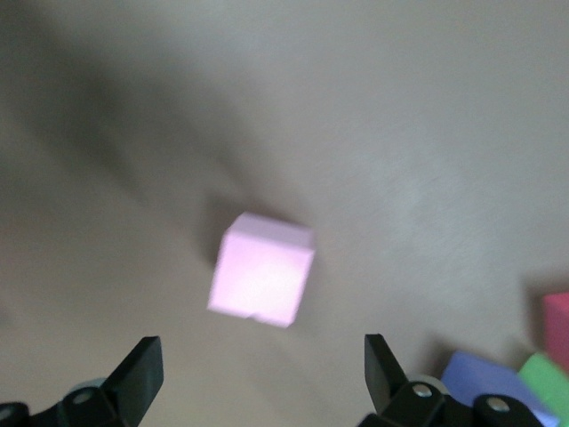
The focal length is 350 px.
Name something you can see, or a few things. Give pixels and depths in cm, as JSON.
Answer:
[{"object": "pink foam cube", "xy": [261, 280], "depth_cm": 24.7}]

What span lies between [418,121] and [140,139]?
22.6cm

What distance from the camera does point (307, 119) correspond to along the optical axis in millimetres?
276

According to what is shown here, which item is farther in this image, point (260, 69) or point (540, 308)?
point (540, 308)

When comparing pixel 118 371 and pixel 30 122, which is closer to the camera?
pixel 118 371

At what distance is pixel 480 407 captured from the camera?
3.73 inches

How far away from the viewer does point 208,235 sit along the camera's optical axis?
0.986ft

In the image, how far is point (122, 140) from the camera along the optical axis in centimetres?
28.3

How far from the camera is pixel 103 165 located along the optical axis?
288 millimetres

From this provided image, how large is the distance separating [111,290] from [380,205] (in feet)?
0.837

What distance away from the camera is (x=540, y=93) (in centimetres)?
26.4

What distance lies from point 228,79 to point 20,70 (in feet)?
0.551

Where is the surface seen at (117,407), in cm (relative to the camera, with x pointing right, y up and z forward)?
(-5.4, -6.2, 11.0)

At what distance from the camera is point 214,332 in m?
0.322

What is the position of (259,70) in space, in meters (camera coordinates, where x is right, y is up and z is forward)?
(-0.022, 0.113, 0.268)

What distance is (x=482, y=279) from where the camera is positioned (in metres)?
0.300

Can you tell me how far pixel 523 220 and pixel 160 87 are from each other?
0.318 m

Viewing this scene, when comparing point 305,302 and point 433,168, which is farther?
point 305,302
